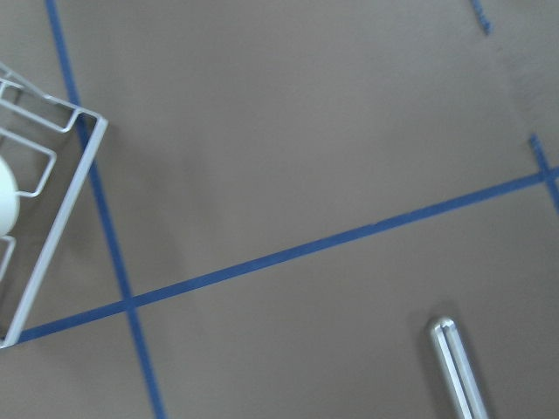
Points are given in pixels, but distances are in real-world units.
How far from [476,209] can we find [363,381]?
0.601ft

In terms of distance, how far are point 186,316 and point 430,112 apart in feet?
0.960

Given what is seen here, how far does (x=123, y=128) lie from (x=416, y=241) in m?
0.292

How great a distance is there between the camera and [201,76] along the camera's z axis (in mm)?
392

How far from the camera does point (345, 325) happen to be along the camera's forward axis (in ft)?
1.174

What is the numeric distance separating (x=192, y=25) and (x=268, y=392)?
351 mm

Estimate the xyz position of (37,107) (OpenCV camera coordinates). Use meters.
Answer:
(-0.234, -0.100, 0.390)

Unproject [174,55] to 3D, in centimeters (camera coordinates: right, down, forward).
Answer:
(-10.3, -15.2, 39.6)

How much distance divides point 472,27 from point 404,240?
0.218 metres

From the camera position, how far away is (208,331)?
361 millimetres

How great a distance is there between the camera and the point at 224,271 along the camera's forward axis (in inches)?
14.47

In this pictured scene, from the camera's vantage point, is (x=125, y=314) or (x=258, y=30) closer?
(x=125, y=314)

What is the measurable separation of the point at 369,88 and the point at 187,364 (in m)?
0.303

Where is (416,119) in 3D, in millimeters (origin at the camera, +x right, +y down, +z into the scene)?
(127, -87, 380)

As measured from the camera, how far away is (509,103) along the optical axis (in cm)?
37.9

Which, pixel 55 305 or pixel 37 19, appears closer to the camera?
pixel 55 305

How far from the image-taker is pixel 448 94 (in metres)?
0.382

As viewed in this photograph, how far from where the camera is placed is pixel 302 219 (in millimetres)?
371

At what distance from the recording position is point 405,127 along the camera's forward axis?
14.95 inches

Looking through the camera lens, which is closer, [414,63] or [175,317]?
[175,317]

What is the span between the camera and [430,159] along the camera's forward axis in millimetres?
375
